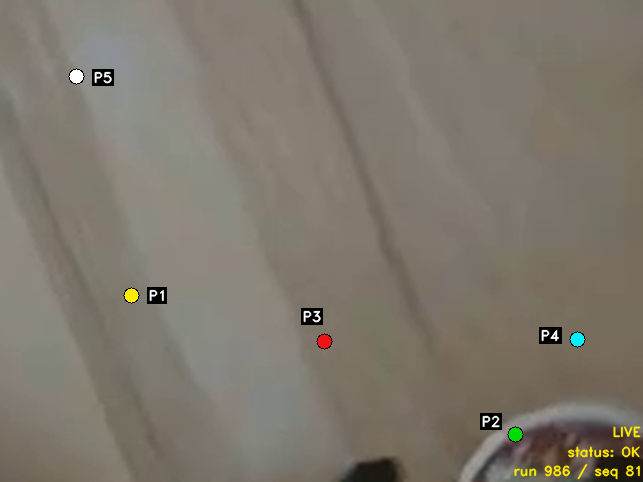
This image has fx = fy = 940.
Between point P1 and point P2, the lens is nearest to point P2.
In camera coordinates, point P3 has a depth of 19.2 cm.
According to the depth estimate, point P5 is 20.4 cm from the camera.
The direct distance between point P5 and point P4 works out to 11.7 cm.
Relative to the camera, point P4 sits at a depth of 18.2 cm.
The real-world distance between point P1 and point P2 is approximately 8.6 cm.
